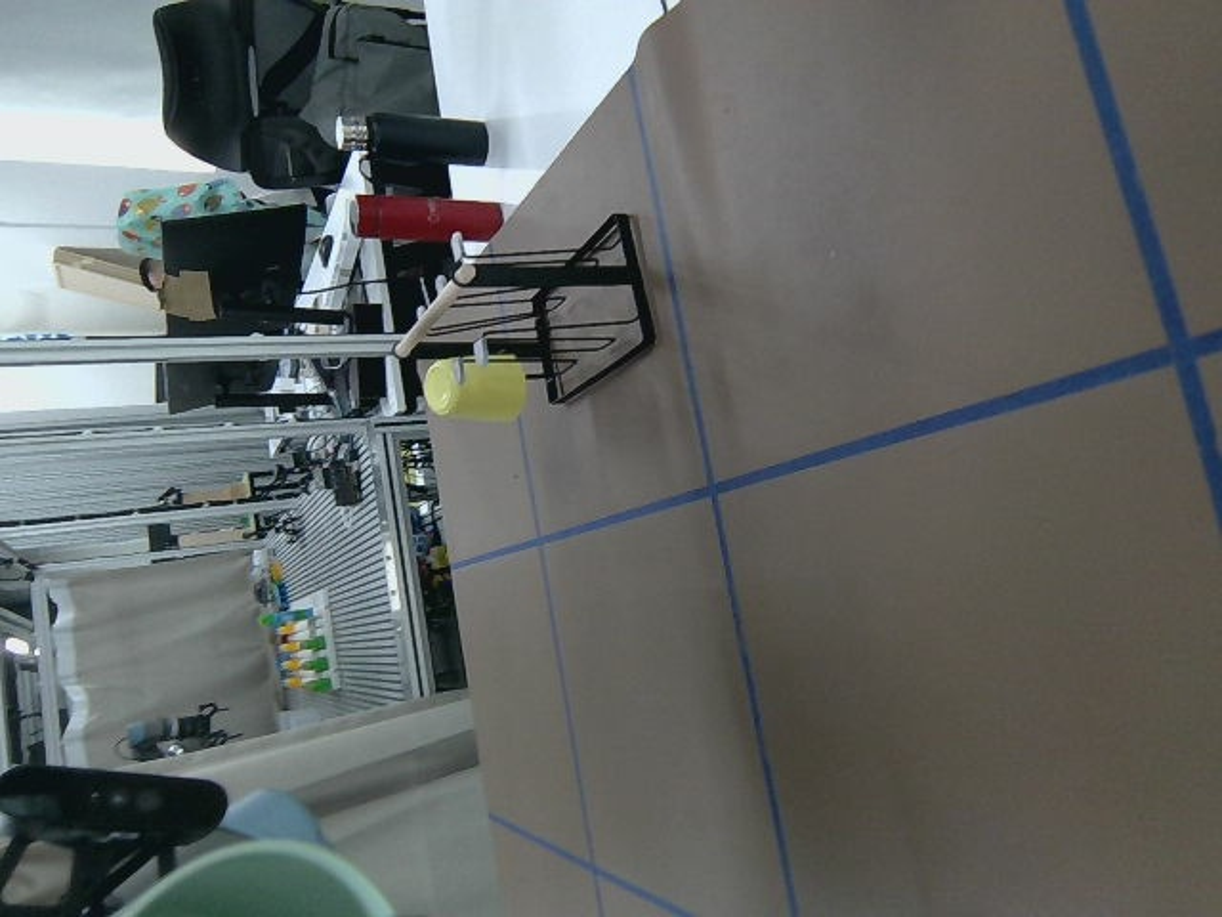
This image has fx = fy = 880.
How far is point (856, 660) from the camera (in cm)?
61.8
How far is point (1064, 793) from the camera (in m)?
0.480
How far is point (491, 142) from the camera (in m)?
1.388
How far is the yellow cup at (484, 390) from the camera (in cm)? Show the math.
True size ~ 10.3 cm
Edge pixels: (424, 390), (526, 390)
Size in the image = 526 - 424 = 102 px
Distance from the camera = focal length * true size / size in the image = 880 * 10.3 / 102 = 88.9 cm
